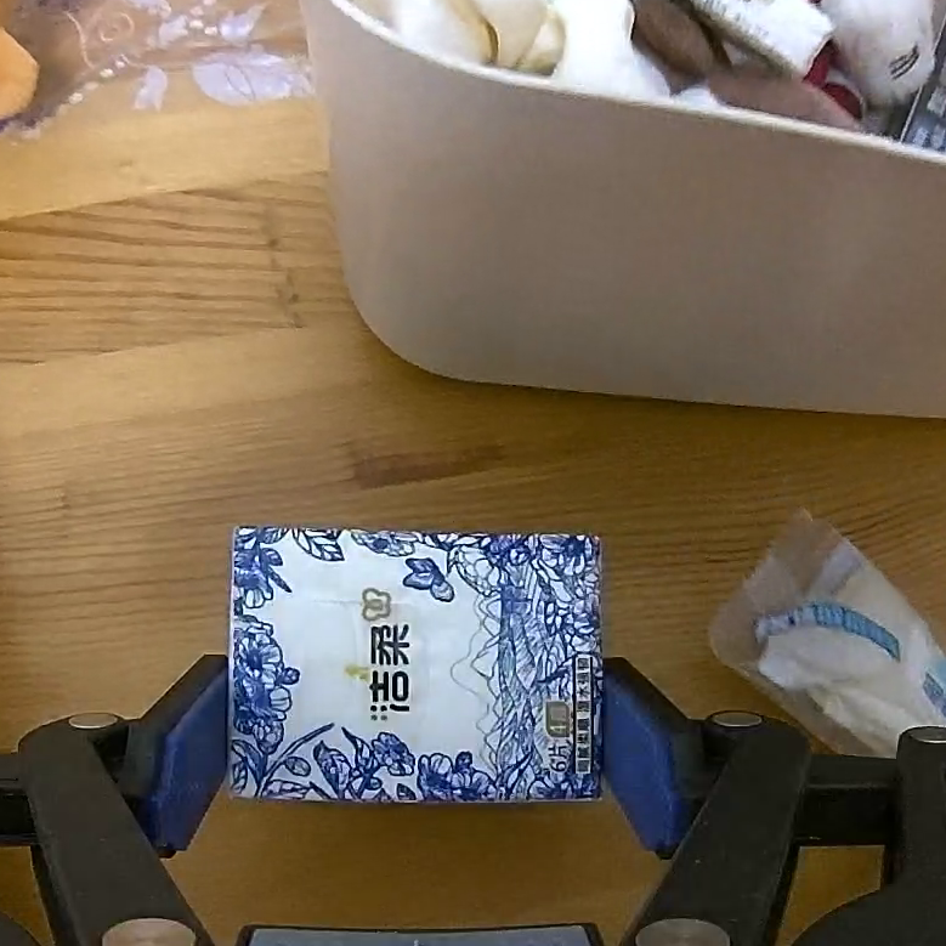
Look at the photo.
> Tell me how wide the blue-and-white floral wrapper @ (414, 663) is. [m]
I'd estimate 0.055 metres.
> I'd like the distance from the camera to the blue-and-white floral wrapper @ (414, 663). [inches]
It's 5.1 inches away.
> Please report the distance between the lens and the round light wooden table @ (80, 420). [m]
The camera is 0.201 metres from the round light wooden table @ (80, 420).
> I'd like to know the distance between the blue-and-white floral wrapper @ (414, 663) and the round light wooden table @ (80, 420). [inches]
Estimated: 4.5 inches.
